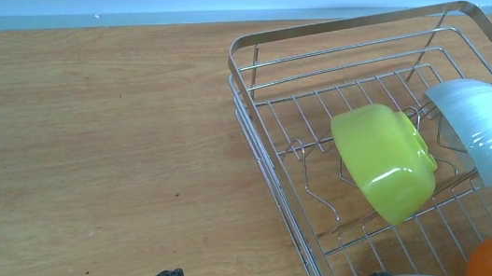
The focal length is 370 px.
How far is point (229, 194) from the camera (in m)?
0.367
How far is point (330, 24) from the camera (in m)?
0.343
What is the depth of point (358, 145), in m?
0.293
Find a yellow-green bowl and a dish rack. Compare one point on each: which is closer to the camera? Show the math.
Yellow-green bowl: pixel (390, 164), depth ≈ 28.2 cm
Dish rack: pixel (301, 75), depth ≈ 45.2 cm
Comparison: 28.2 < 45.2
Answer: yellow-green bowl
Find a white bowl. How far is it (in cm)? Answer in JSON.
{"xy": [485, 114], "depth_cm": 33.8}
